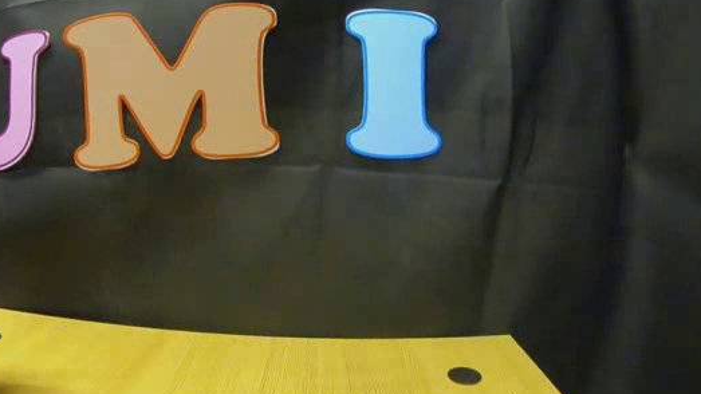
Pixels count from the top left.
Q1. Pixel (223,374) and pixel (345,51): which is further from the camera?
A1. pixel (345,51)

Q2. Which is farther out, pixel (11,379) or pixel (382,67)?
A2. pixel (382,67)

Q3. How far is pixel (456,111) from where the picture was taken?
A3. 72.2 cm

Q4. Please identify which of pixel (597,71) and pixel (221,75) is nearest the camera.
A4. pixel (221,75)

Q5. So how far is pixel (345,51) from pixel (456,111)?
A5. 21.1 cm

